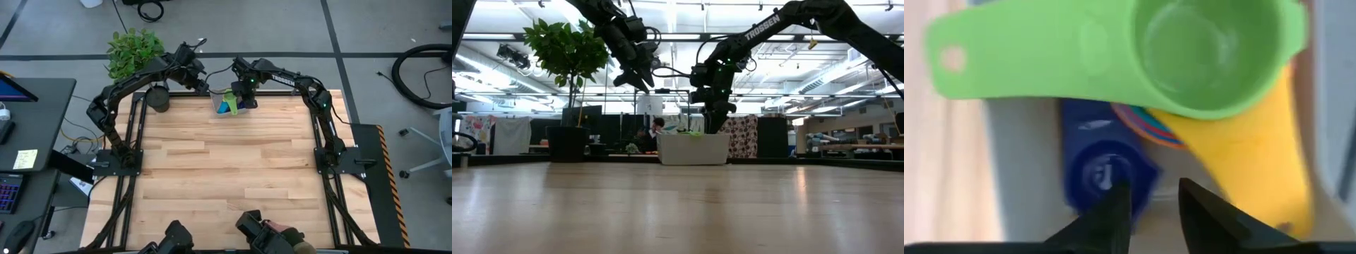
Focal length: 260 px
How far from the tips of my gripper is the green cup at pixel (x=1206, y=51)? Reply in plain English.
Answer: The separation between the fingertips and the green cup at pixel (x=1206, y=51) measures 64 millimetres.
